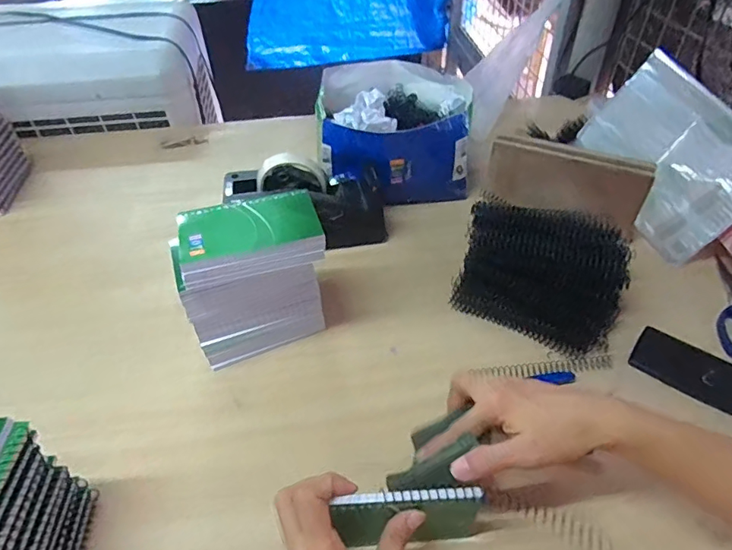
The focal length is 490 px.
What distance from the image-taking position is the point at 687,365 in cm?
52.3

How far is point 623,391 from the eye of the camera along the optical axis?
0.51 m

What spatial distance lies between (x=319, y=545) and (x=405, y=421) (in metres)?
0.17

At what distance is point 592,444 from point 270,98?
235.7 cm

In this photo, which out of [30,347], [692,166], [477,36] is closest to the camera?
[30,347]

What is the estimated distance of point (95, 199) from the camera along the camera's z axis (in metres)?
0.78

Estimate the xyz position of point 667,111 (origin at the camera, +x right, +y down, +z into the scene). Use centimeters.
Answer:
(42.1, -22.8, 68.1)

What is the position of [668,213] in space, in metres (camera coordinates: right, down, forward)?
(0.416, -0.085, 0.671)

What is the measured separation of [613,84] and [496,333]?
0.79 meters

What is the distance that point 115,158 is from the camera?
0.86m

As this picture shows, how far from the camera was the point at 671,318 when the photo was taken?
57.6 cm

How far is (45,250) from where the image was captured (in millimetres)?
713

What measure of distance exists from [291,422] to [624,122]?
653 millimetres

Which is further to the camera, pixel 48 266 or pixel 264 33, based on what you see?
pixel 264 33

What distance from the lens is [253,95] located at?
7.781 feet

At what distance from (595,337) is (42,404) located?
0.60 m

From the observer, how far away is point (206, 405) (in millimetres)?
507

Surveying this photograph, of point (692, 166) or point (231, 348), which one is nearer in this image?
point (231, 348)

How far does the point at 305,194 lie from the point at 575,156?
365 millimetres

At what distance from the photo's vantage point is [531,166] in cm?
64.4

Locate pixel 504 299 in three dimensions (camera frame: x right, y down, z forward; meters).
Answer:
(0.161, 0.029, 0.567)

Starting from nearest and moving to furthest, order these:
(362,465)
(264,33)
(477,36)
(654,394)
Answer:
(362,465) → (654,394) → (264,33) → (477,36)
